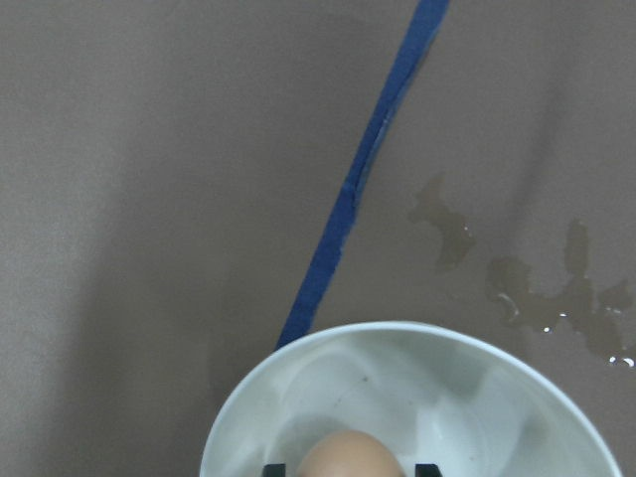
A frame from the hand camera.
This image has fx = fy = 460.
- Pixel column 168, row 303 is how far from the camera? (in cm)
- 19.3 centimeters
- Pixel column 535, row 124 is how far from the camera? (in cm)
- 15.4 centimeters
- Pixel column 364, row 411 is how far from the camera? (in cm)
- 17.5 centimeters
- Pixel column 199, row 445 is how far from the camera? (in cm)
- 19.5 centimeters
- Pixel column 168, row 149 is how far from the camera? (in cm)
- 18.6 centimeters
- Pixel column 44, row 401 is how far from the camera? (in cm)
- 21.2 centimeters
